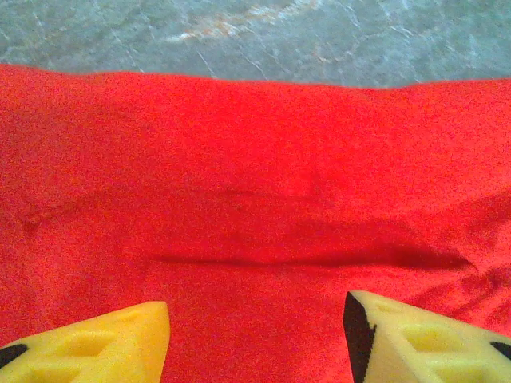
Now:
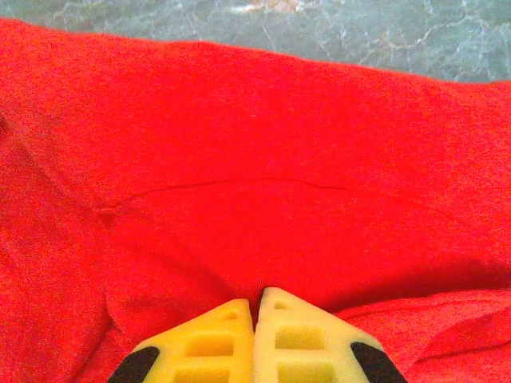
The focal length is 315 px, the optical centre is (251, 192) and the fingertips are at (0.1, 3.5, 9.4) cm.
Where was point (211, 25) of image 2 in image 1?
[150, 55]
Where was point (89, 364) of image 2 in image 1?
out of view
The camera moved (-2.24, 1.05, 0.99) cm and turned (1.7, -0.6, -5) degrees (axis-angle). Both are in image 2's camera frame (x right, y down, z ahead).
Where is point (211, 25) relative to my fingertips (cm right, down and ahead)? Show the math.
Match in image 1: (150, 55)
Lens distortion: small
With the camera's turn undone = (150, 55) rotated by (-1.7, 0.6, 5) degrees = (167, 58)
Disparity in x = 167 - 211 = -44 px
Pixels from centre = 167 - 251 = -84 px
Depth = (focal length * move right - pixels from centre * move ahead) / disparity = (315 * (-2.24) - (-84) * 0.99) / (-44) = (-705.6 - (-83.16)) / (-44) = -622.44 / (-44) = 14.1 cm
Right of the camera = (x - centre x) * depth / focal length = (211 - 251) * 14.1 / 315 = -1.8 cm
Down from the camera = (y - centre y) * depth / focal length = (25 - 192) * 14.1 / 315 = -7.5 cm
From the fingertips = (right, down, depth) - fingertips = (-1.8, -7.5, 14.1) - (0.1, 3.5, 9.4) = (-1.9, -11.0, 4.7) cm
Between the fingers? no
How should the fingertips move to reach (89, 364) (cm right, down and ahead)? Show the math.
Match in image 1: out of view, so can't triangulate
Depth by eye ~ 12.4 cm
Right of the camera ~ -6.5 cm
Down from the camera ~ 6.9 cm
From the fingertips = (right, down, depth) - fingertips = (-6.5, 6.9, 12.4) - (0.1, 3.5, 9.4) = (-6.6, 3.4, 3.0) cm
Between the fingers? no
